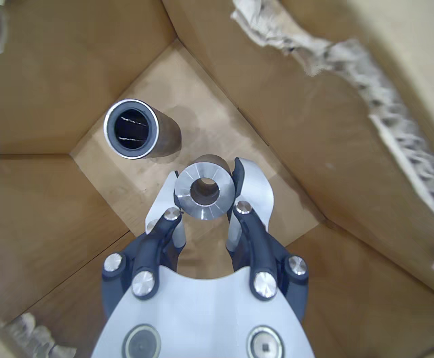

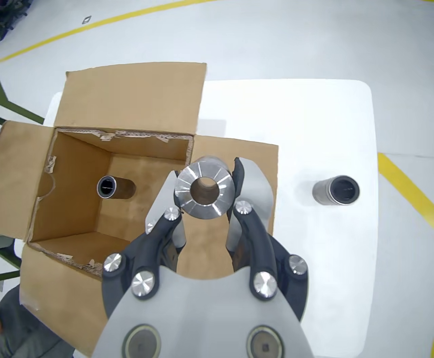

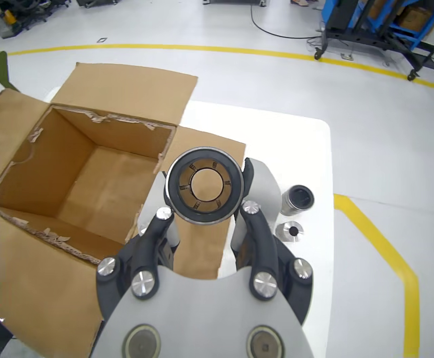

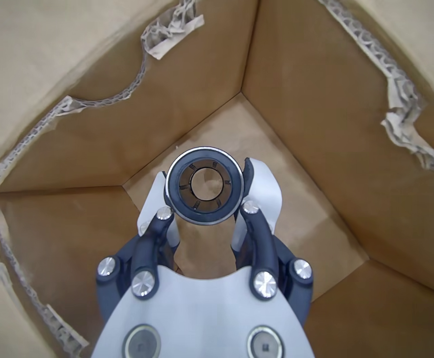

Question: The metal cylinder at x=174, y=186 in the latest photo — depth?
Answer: 3.9 inches

